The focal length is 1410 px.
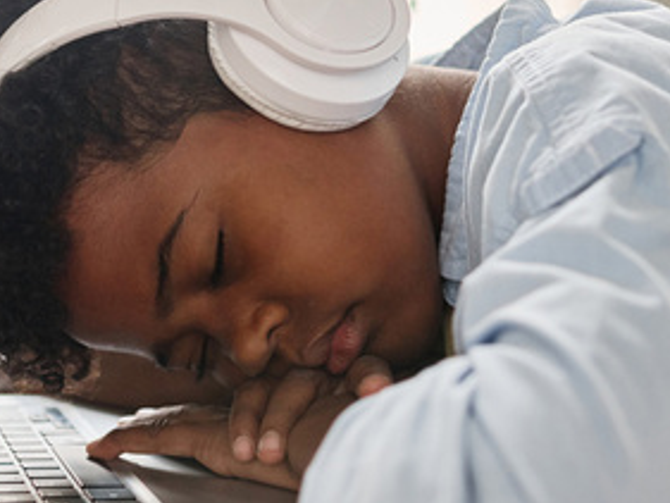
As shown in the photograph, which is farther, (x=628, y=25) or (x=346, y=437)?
(x=628, y=25)

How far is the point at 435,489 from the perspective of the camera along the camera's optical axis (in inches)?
18.9

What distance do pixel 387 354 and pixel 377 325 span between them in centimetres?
3

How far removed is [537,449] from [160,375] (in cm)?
65

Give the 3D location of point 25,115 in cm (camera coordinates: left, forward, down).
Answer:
(19, 85, -8)

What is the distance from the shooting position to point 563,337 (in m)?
0.49

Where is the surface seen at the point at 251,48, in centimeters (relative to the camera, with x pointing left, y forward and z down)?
(5, 79, -11)

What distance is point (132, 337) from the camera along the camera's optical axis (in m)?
0.87

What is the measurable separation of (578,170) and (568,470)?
152mm

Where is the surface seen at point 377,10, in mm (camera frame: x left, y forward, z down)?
(-24, 791, -134)

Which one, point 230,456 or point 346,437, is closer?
point 346,437

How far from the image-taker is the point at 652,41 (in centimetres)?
68

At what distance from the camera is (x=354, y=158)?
844 mm

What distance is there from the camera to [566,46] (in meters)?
0.67

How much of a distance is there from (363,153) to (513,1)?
14 cm

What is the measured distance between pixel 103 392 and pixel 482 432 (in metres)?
0.67

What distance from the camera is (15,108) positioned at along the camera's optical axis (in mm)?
855

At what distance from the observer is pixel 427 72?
3.18 feet

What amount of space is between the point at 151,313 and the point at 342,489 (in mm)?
346

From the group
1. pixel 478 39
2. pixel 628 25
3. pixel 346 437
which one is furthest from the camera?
pixel 478 39

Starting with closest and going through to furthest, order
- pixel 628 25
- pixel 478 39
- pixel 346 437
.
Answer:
pixel 346 437, pixel 628 25, pixel 478 39

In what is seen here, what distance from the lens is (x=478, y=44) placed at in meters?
1.07

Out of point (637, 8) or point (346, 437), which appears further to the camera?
point (637, 8)
